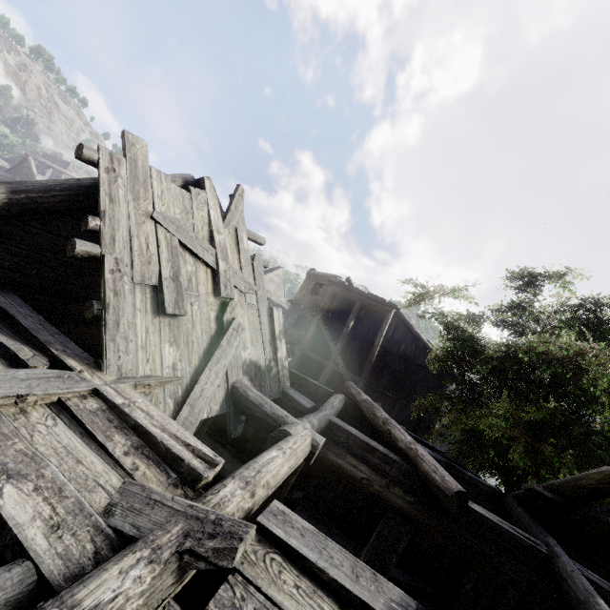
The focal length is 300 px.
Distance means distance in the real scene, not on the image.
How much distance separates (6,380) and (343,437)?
17.4 ft

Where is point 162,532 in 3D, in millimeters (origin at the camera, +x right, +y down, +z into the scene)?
(-898, 1432, 1922)

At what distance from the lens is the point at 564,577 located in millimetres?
4754

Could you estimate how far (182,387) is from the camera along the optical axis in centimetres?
446

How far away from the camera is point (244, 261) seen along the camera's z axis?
6570mm

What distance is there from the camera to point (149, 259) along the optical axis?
445 centimetres

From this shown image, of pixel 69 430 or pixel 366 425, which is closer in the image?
pixel 69 430

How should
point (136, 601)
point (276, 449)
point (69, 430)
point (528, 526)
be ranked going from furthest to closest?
point (528, 526)
point (276, 449)
point (69, 430)
point (136, 601)

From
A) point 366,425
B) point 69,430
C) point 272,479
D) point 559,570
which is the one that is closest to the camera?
point 69,430

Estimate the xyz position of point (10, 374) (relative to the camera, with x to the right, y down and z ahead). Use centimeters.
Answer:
(-264, 62, 274)

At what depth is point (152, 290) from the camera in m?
4.45

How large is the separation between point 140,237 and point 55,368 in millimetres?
2018

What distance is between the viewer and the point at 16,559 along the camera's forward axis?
165cm

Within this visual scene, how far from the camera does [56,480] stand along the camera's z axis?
6.89ft

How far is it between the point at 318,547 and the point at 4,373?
10.2 feet

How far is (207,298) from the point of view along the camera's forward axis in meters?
5.36

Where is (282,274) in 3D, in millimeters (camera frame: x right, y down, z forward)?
(-2189, -3028, 29812)

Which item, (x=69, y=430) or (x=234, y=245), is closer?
(x=69, y=430)

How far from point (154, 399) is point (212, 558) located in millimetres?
2633

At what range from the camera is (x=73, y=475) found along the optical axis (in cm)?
226

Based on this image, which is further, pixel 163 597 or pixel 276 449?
pixel 276 449

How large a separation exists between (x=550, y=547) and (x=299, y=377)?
6226mm

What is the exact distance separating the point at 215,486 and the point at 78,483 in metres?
1.01
